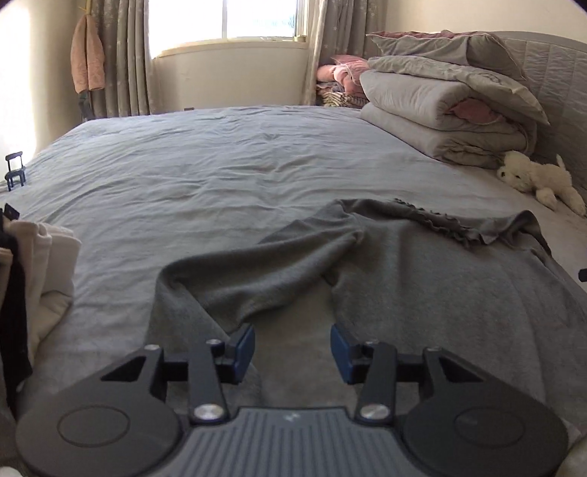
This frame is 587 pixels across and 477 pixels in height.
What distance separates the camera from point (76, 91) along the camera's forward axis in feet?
4.957

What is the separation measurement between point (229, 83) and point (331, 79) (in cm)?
87.4

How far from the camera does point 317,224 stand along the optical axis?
367 mm

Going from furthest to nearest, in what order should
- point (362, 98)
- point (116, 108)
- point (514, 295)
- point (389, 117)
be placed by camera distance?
point (116, 108) → point (362, 98) → point (389, 117) → point (514, 295)

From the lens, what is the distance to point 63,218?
370 mm

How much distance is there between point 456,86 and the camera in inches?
25.17

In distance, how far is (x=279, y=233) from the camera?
1.135 ft

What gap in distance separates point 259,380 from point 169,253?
19.7 cm

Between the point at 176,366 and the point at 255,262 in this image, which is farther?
the point at 255,262

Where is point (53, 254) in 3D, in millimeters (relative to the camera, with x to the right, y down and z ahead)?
(-234, 9, 204)

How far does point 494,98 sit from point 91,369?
990mm

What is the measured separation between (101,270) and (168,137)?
674 mm

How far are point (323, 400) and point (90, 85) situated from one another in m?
2.516

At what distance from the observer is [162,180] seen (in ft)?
1.634

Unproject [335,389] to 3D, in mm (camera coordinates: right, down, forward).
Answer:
(31, 108, 183)

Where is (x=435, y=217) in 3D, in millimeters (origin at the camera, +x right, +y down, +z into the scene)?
(208, -34, 378)

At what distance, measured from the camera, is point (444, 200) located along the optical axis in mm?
487

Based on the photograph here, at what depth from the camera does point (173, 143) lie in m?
0.736

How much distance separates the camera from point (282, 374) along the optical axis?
193mm

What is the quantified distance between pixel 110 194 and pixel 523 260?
27.89 inches

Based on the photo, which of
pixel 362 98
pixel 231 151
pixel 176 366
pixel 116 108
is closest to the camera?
pixel 176 366

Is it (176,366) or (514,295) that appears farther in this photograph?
(514,295)

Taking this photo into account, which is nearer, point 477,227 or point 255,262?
point 255,262
